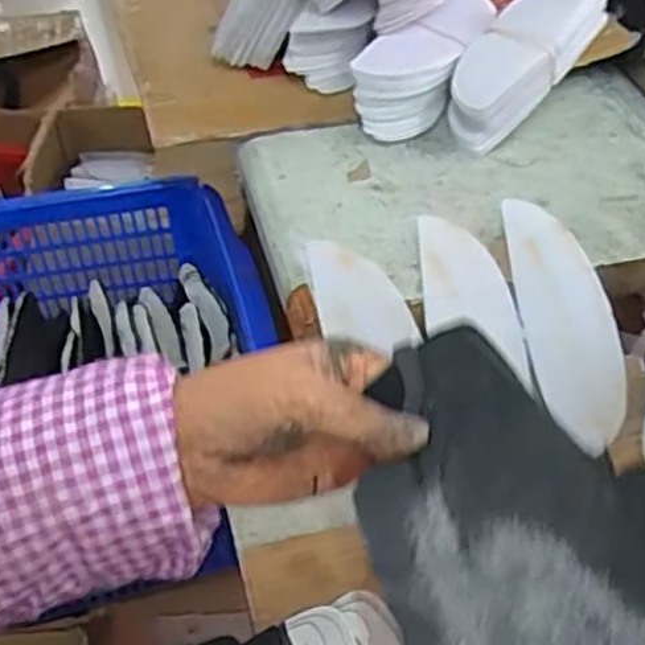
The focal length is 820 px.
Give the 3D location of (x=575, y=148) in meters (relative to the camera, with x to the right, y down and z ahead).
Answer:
(0.237, -0.160, 0.770)

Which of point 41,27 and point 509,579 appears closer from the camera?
point 509,579

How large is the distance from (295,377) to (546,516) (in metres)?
0.116

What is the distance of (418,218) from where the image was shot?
68.4 centimetres

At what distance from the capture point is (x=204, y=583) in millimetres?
841

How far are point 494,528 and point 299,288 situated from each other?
355mm

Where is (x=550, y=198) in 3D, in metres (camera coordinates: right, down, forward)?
(0.198, -0.105, 0.711)

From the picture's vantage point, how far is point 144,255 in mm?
1006

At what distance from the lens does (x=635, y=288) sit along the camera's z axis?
677 mm

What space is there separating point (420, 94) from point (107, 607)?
0.597 m

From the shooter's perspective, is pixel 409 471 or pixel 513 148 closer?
pixel 409 471

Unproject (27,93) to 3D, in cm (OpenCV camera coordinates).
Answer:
(-59.2, -45.7, 174.9)

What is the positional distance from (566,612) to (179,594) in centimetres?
63.5

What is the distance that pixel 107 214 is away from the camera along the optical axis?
38.12 inches

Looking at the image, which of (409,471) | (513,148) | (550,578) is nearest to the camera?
(550,578)

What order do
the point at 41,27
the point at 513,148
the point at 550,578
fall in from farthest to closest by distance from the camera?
1. the point at 41,27
2. the point at 513,148
3. the point at 550,578

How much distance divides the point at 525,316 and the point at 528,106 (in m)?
0.245

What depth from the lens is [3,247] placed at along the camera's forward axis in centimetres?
97.8

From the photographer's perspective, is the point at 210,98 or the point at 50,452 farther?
the point at 210,98

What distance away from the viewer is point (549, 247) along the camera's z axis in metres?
0.655

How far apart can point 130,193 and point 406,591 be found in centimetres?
75.5

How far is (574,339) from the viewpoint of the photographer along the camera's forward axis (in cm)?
61.6

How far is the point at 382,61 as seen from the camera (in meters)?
0.772
